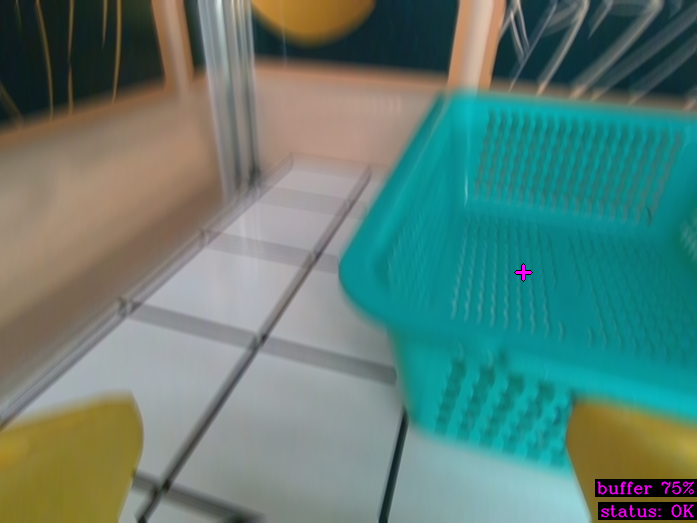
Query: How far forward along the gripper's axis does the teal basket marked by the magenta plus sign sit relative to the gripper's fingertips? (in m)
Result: Close to 0.230 meters.
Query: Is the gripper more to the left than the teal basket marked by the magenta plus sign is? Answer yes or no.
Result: Yes.
